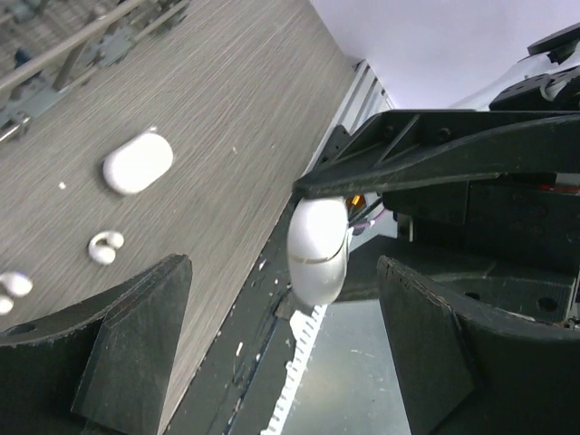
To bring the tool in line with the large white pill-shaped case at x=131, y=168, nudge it left.
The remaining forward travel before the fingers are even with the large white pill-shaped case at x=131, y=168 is 14.4 centimetres.
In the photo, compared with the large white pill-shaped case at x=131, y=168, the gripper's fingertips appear lower.
